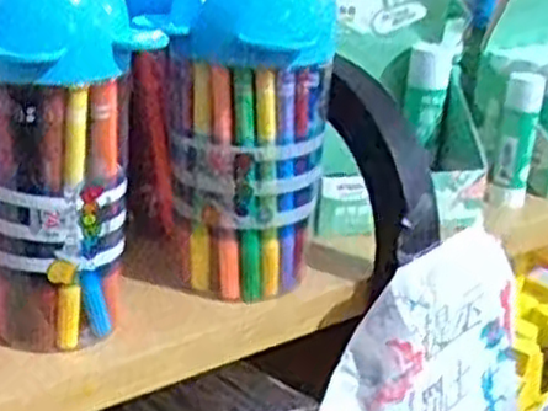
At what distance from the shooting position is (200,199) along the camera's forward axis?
0.508 meters

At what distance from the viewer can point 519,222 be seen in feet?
2.322

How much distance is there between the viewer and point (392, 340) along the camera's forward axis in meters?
0.516

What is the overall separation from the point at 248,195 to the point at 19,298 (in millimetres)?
133

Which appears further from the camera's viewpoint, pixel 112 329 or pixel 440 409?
pixel 440 409

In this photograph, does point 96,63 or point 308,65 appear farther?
point 308,65

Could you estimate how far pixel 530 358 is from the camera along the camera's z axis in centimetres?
78.6

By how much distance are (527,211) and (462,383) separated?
6.47 inches

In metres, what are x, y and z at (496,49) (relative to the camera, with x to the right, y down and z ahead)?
(0.176, -0.123, 0.753)

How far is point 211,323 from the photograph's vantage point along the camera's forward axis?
0.508 metres

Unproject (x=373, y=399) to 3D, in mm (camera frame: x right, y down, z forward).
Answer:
(57, 112, 532)

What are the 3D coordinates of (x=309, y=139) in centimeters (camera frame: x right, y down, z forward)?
(1.9, -3.6, 50.9)

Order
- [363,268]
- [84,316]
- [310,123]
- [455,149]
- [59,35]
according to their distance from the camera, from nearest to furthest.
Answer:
[59,35] < [84,316] < [310,123] < [363,268] < [455,149]

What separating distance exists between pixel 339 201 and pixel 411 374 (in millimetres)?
131

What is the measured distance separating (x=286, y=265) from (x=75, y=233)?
13.9cm

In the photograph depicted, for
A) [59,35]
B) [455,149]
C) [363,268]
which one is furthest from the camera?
[455,149]

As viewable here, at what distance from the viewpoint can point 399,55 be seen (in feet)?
2.235

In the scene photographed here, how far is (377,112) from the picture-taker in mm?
547

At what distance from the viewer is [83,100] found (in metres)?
0.421

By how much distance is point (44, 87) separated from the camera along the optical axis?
413 mm

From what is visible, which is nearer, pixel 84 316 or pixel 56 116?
pixel 56 116

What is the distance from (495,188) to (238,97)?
0.283 metres

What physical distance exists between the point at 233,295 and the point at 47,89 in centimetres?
17.4
